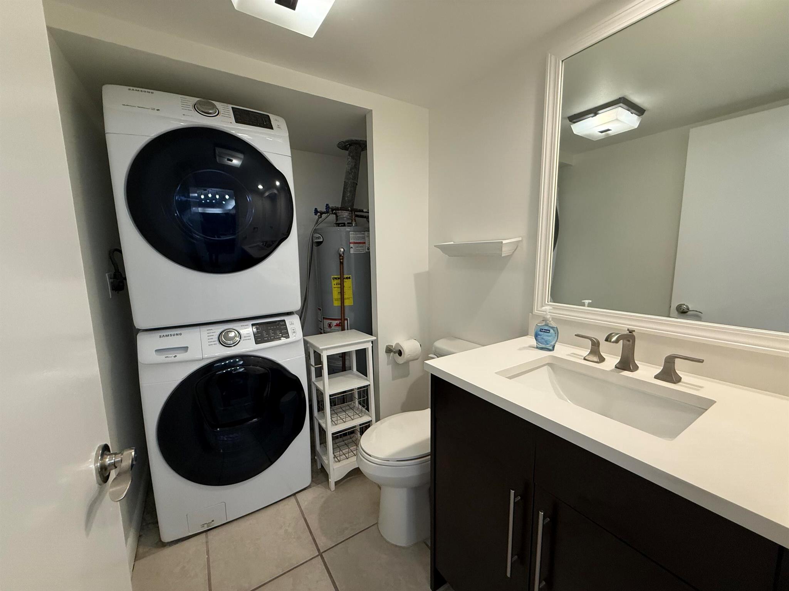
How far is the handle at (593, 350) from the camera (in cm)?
112.1
